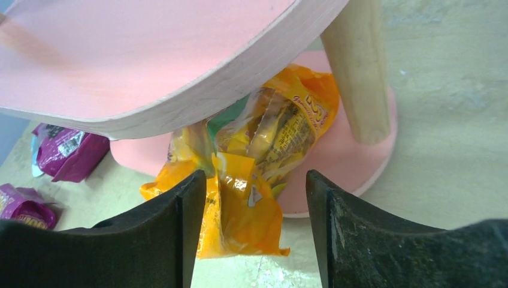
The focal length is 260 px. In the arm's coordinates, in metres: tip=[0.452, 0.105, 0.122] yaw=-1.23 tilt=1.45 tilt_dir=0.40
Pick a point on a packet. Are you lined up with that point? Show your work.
Packet: at (249, 143)
Where the gripper would land if lowered straight down: (256, 174)
Error right in the image ≈ -0.002 m
Error up in the image ≈ 0.020 m
Image right, in the arm's axes = (cos(yaw), sin(yaw)) = (cos(-1.23), sin(-1.23)) = (0.334, -0.942)
Image up, in the arm's axes = (-sin(yaw), cos(yaw)) = (0.942, 0.334)
Move = error right * image right + error up * image up = -0.002 * (0.334, -0.942) + 0.020 * (0.942, 0.334) = (0.018, 0.009) m
Target = tip + move = (0.452, 0.105) + (0.018, 0.009) = (0.470, 0.114) m
Distance to move = sqrt(0.018^2 + 0.009^2) = 0.02012 m
Lined up (within 0.02 m)? 0.02012 >= 0.02, so no
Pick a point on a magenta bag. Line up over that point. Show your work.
Magenta bag: at (73, 149)
Where the gripper would land if lowered straight down: (256, 174)
Error right in the image ≈ -0.323 m
Error up in the image ≈ 0.126 m
Image right, in the arm's axes = (cos(yaw), sin(yaw)) = (cos(-1.23), sin(-1.23)) = (0.334, -0.942)
Image up, in the arm's axes = (-sin(yaw), cos(yaw)) = (0.942, 0.334)
Move = error right * image right + error up * image up = -0.323 * (0.334, -0.942) + 0.126 * (0.942, 0.334) = (0.011, 0.346) m
Target = tip + move = (0.452, 0.105) + (0.011, 0.346) = (0.463, 0.451) m
Distance to move = sqrt(0.011^2 + 0.346^2) = 0.346 m
Lined up to begin with (within 0.02 m)? 0.346 >= 0.02, so no
